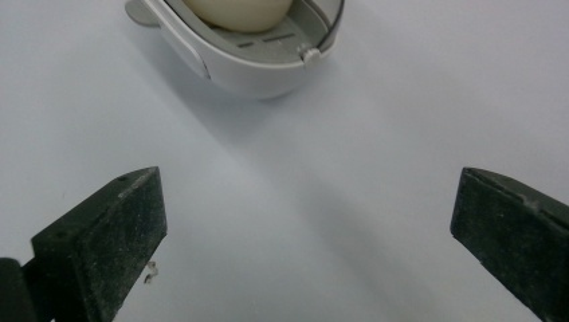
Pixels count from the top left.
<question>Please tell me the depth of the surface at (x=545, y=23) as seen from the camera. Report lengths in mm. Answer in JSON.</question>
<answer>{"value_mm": 186}</answer>
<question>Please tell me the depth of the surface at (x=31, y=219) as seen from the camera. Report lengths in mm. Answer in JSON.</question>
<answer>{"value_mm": 170}</answer>
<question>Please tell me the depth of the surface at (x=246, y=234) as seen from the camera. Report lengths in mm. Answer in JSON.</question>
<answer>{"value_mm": 160}</answer>
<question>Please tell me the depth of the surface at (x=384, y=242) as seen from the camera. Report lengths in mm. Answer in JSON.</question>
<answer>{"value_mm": 154}</answer>
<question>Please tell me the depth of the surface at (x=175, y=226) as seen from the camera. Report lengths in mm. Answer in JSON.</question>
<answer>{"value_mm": 164}</answer>
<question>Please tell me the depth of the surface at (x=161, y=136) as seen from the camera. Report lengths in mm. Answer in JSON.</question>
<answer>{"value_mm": 180}</answer>
